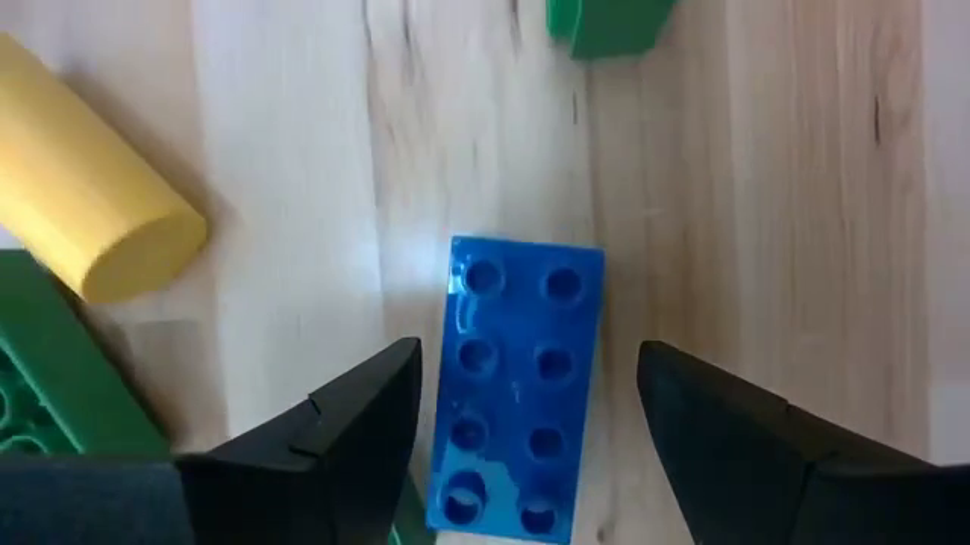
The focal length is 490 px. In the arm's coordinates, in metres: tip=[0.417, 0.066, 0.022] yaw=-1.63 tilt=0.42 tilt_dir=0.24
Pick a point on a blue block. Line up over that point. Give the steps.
Blue block: at (516, 385)
Going straight down, the gripper lands at: (534, 362)
Gap right in the picture ≈ -0.004 m
Gap up in the picture ≈ -0.004 m
Picture right, in the arm's axes = (cos(yaw), sin(yaw)) = (cos(-1.63), sin(-1.63)) = (-0.059, -0.998)
Picture up, in the arm's axes = (-sin(yaw), cos(yaw)) = (0.998, -0.059)
Move = gap right · picture right + gap up · picture up = -0.004 · (-0.059, -0.998) + (-0.004) · (0.998, -0.059) = (-0.004, 0.004) m
Target = tip + move = (0.417, 0.066) + (-0.004, 0.004) = (0.413, 0.070) m
Length of the move = √((-0.004)² + 0.004²) = 0.006 m
Already lined up (within 0.02 m)? 0.006 < 0.02, so yes
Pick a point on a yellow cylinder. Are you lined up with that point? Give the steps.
Yellow cylinder: at (99, 227)
Going straight down, the gripper lands at: (534, 362)
Gap right in the picture ≈ -0.087 m
Gap up in the picture ≈ 0.029 m
Picture right, in the arm's axes = (cos(yaw), sin(yaw)) = (cos(-1.63), sin(-1.63)) = (-0.059, -0.998)
Picture up, in the arm's axes = (-sin(yaw), cos(yaw)) = (0.998, -0.059)
Move = gap right · picture right + gap up · picture up = -0.087 · (-0.059, -0.998) + 0.029 · (0.998, -0.059) = (0.034, 0.085) m
Target = tip + move = (0.417, 0.066) + (0.034, 0.085) = (0.451, 0.151) m
Length of the move = √(0.034² + 0.085²) = 0.092 m
Lined up (within 0.02 m)? 0.092 ≥ 0.02, so no
